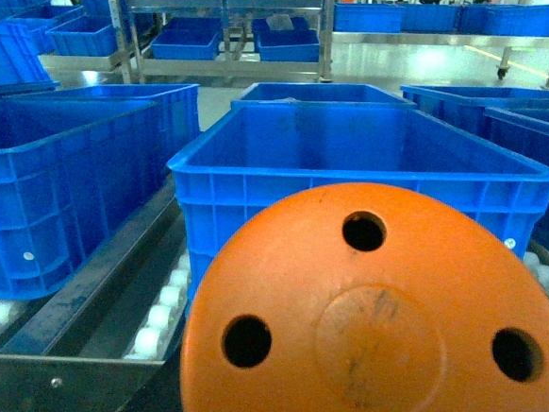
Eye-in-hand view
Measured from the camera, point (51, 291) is 16.0 in away.
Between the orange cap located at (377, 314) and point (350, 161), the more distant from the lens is point (350, 161).
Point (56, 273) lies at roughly 16.5 in from the camera.
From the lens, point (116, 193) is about 21.9 in away.
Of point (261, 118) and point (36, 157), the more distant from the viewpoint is point (261, 118).
